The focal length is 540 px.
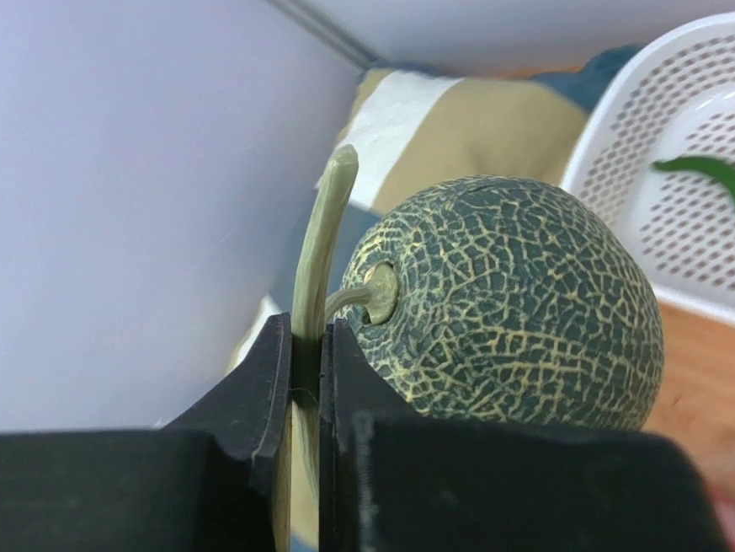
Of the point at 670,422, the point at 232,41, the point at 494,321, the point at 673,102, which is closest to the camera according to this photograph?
the point at 494,321

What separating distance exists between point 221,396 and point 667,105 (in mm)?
560

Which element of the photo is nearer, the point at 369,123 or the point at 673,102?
the point at 673,102

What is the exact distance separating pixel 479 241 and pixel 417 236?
1.8cm

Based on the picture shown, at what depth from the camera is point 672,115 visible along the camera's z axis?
0.535m

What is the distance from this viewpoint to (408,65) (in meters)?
0.767

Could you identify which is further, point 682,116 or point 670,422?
point 682,116

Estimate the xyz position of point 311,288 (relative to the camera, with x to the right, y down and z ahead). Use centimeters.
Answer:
(-1.3, 0.3, 12.1)

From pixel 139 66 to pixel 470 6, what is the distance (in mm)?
383

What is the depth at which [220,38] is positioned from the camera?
0.643m

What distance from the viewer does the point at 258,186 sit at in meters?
0.732

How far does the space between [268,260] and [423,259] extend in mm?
636

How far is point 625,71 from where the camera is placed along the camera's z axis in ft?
1.637

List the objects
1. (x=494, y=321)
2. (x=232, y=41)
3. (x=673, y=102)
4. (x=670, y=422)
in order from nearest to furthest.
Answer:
(x=494, y=321), (x=670, y=422), (x=673, y=102), (x=232, y=41)

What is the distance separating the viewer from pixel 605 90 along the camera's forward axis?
0.534 metres

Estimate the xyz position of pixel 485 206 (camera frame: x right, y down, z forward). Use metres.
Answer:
(0.034, -0.021, 0.166)

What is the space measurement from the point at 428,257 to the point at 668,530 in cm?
13.1

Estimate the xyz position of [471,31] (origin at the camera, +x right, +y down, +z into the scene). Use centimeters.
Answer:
(12.2, -29.1, 65.7)

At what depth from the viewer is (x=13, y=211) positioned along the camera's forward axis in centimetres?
56.8

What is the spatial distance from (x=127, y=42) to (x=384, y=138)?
0.313 meters

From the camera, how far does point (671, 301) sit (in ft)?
1.645

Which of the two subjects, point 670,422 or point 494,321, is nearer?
point 494,321

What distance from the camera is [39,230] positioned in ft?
1.938
